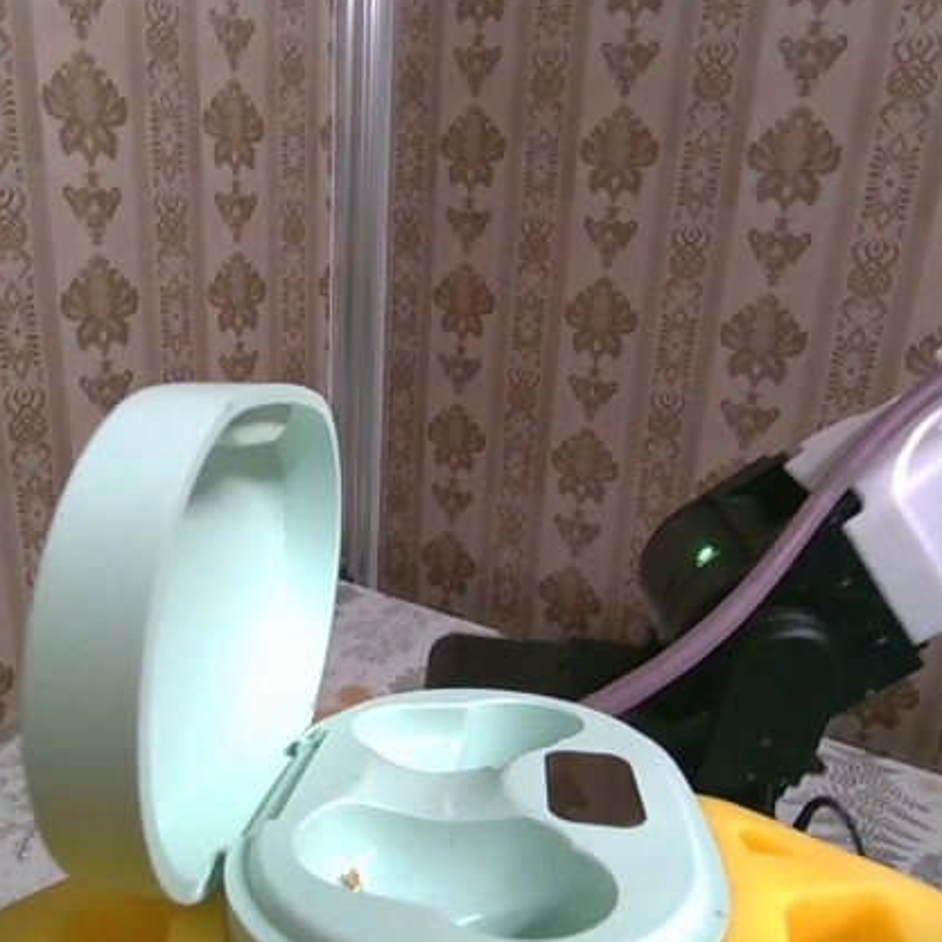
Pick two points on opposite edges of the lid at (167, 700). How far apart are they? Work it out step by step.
True size ≈ 3.9 cm
Opposite edges: (136, 890), (220, 384)
Size in the image = √((220 − 136)² + (890 − 384)²) = 513 px
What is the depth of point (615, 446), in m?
0.798
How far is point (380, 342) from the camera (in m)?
0.899
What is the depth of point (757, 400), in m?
0.719
